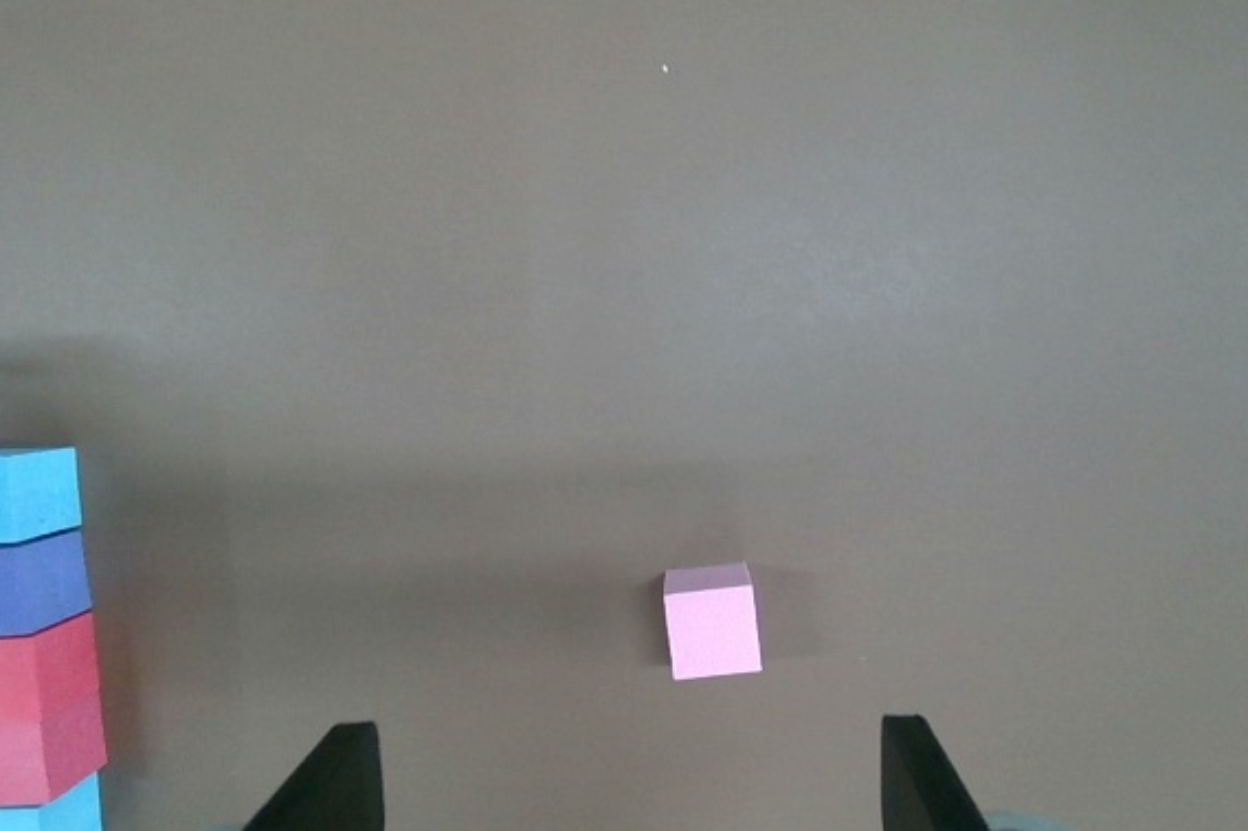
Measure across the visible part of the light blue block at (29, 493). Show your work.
Actual size ≈ 6.2 cm
Edge pixels: (28, 450), (31, 540)
Apparent size = √((31 − 28)² + (540 − 450)²) = 90 px
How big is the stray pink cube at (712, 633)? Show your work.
Actual size ≈ 7.3 cm
Edge pixels: (705, 568), (717, 675)
Apparent size = √((717 − 705)² + (675 − 568)²) = 108 px
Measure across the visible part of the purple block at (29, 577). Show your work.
Actual size ≈ 6.0 cm
Edge pixels: (24, 544), (37, 629)
Apparent size = √((37 − 24)² + (629 − 544)²) = 86 px
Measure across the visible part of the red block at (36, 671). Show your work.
Actual size ≈ 5.8 cm
Edge pixels: (27, 635), (47, 714)
Apparent size = √((47 − 27)² + (714 − 635)²) = 81 px
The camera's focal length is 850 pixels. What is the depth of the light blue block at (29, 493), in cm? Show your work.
Depth = focal length × actual size ÷ apparent size = 850 × 6.2 ÷ 90 = 58.6 cm
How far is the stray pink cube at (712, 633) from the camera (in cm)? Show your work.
Depth = focal length × actual size ÷ apparent size = 850 × 7.3 ÷ 108 = 57.5 cm
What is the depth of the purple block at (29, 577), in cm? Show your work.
Depth = focal length × actual size ÷ apparent size = 850 × 6.0 ÷ 86 = 59.3 cm
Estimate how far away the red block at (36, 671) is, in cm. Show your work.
Depth = focal length × actual size ÷ apparent size = 850 × 5.8 ÷ 81 = 60.9 cm
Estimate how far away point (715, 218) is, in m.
0.604
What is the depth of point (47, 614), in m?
0.593
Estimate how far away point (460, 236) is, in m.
0.608
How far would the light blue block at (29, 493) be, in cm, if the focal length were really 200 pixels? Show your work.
Depth = focal length × actual size ÷ apparent size = 200 × 6.2 ÷ 90 = 13.8 cm
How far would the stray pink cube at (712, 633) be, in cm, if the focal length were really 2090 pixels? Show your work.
Depth = focal length × actual size ÷ apparent size = 2090 × 7.3 ÷ 108 = 141.3 cm
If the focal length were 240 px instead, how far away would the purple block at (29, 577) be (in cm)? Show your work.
Depth = focal length × actual size ÷ apparent size = 240 × 6.0 ÷ 86 = 16.7 cm
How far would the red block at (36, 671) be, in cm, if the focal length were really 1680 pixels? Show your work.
Depth = focal length × actual size ÷ apparent size = 1680 × 5.8 ÷ 81 = 120.3 cm
